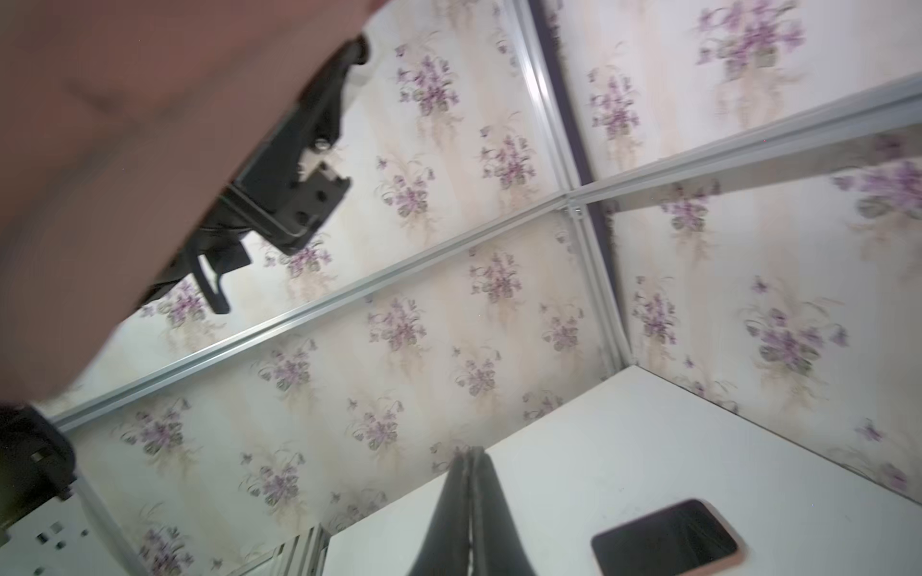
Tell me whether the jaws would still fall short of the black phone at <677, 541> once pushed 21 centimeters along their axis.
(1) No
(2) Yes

1

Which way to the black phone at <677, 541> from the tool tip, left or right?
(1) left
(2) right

2

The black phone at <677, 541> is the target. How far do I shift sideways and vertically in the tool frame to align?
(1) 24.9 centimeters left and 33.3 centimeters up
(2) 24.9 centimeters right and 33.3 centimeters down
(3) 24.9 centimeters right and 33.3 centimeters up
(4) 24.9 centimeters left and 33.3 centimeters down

2

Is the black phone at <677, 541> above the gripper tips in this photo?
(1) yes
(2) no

2

